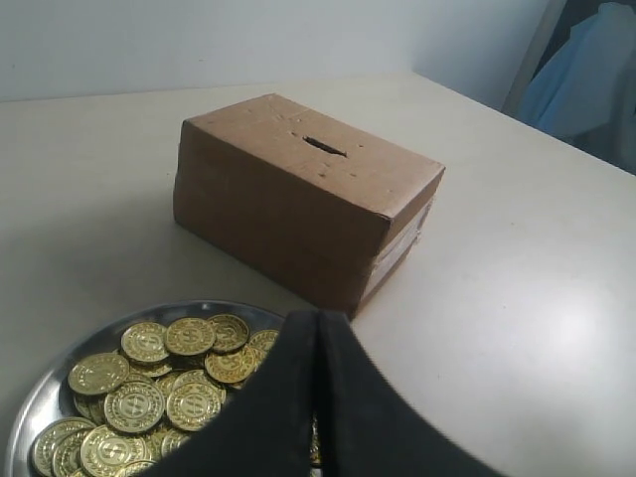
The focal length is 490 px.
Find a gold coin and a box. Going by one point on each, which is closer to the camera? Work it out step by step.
Gold coin: at (102, 372), depth ≈ 30.3 cm
Box: at (314, 201), depth ≈ 37.0 cm
Depths: 30.3 < 37.0
Closer to the camera: gold coin
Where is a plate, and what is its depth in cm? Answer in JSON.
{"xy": [50, 401], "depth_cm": 28.4}
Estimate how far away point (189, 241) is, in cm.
44.9
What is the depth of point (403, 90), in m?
0.977
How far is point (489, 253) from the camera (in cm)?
53.5
